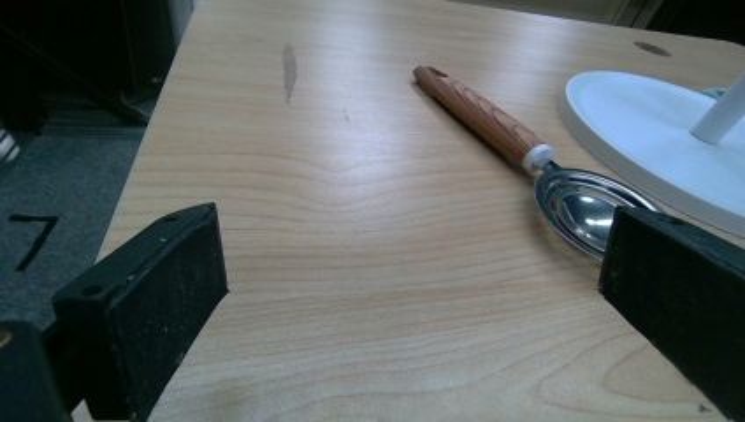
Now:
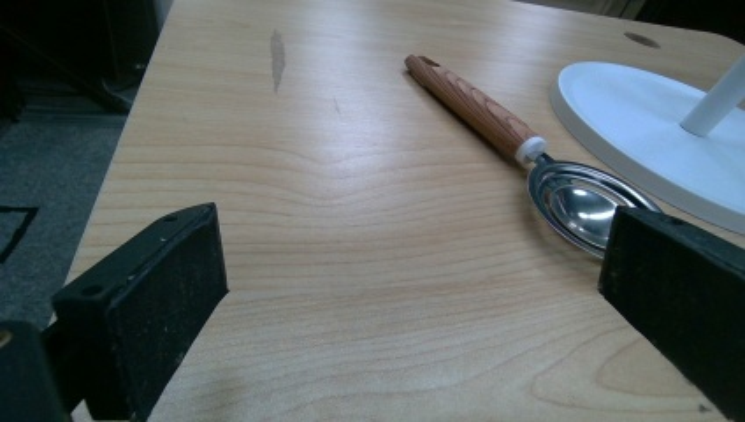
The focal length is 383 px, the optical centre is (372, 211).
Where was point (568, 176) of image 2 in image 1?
[575, 183]
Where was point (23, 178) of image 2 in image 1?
[44, 188]
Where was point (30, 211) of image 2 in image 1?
[50, 221]
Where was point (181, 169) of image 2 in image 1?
[197, 177]
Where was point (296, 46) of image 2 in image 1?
[307, 59]
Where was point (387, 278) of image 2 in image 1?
[394, 282]
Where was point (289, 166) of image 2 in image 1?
[299, 173]
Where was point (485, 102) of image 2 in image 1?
[492, 111]
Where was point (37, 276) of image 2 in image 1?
[56, 284]
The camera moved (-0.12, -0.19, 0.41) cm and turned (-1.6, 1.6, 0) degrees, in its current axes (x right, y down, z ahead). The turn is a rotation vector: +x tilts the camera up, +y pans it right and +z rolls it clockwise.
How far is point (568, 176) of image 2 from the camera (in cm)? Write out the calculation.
In image 1: (575, 183)
Lens distortion: small
Corrected for the turn = (575, 183) rotated by (1.6, -1.6, 0) degrees = (562, 173)
Shift in x = 562 − 568 = -6 px, too small to triangulate
Depth by eye ≈ 20.0 cm
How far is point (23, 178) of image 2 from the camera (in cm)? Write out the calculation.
In image 1: (44, 188)
Lens distortion: small
Corrected for the turn = (44, 188) rotated by (1.6, -1.6, 0) degrees = (24, 177)
Shift in x = 24 − 23 = 1 px, too small to triangulate
Depth by eye ≈ 97.6 cm
